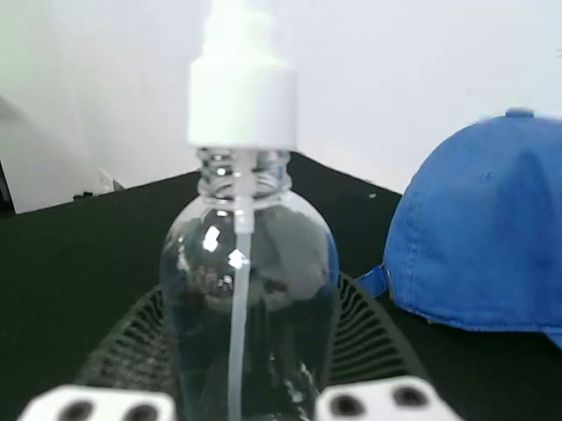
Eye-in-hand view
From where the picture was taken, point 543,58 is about 12.6 inches away.
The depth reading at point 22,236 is 12.4 inches.
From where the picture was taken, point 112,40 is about 36.2 inches away.
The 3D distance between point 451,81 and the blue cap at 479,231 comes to 9.4 inches.
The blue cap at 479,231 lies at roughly 8.1 inches from the camera.
